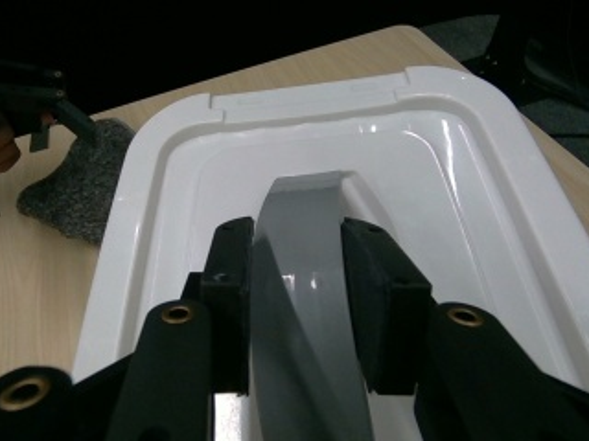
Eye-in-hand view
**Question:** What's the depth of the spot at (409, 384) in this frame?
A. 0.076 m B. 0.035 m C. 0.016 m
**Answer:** A. 0.076 m

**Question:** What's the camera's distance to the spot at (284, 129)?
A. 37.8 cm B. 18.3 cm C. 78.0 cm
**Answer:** B. 18.3 cm

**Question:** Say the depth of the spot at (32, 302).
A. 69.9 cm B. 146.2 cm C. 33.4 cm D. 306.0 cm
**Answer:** C. 33.4 cm

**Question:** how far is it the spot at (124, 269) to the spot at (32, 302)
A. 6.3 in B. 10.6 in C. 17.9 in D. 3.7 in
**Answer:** B. 10.6 in

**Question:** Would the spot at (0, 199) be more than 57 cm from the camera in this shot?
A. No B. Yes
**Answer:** A. No

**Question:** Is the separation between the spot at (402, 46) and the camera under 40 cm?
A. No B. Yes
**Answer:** A. No

